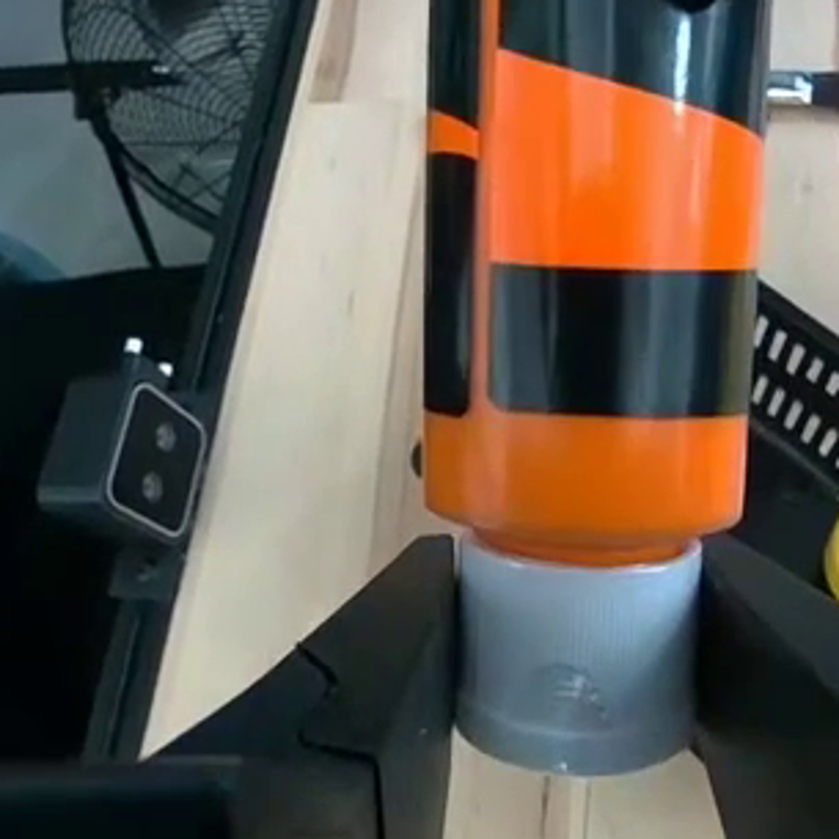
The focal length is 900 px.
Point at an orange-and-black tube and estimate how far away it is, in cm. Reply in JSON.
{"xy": [595, 86], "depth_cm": 7.6}
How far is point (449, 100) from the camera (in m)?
0.082
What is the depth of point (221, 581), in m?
0.311
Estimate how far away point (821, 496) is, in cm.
28.8
